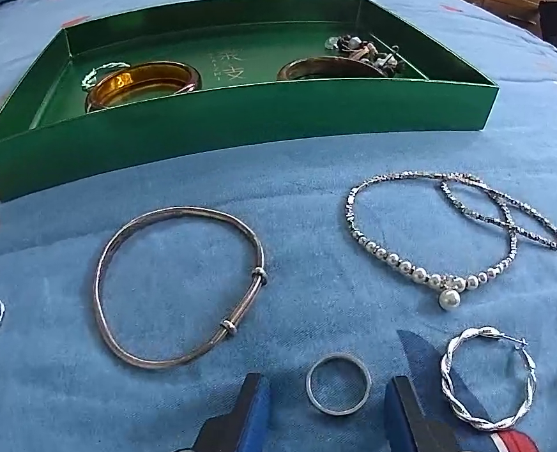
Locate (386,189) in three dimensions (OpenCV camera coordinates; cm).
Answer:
(5.0, -1.8, 17.9)

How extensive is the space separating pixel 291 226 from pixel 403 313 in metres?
0.057

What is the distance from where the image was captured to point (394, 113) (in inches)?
8.28

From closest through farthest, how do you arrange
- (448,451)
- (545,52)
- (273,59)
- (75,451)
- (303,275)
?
(448,451) < (75,451) < (303,275) < (273,59) < (545,52)

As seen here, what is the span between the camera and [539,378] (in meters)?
0.114

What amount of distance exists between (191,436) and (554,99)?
1.297 feet

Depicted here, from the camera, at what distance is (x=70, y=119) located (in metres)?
0.164

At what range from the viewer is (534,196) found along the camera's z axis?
0.186 metres

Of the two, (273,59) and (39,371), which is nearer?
(39,371)

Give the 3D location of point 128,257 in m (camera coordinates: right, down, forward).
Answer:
(-0.061, 0.011, 0.152)

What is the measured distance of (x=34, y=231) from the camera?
16.3 cm

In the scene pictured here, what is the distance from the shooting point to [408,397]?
95mm

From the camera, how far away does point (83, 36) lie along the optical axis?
31.2 centimetres

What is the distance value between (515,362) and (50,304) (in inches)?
7.15

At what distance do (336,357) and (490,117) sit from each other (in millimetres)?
222

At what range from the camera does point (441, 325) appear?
130mm

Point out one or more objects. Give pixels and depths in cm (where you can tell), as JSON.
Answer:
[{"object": "pearl necklace", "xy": [419, 244]}, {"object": "twisted hoop earring", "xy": [489, 387]}, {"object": "silver bangle", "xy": [177, 287]}, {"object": "beaded chain", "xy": [510, 218]}, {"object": "plain silver ring", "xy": [338, 384]}, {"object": "green tray", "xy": [241, 128], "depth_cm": 19.6}]

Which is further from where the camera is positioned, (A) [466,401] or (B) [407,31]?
(B) [407,31]
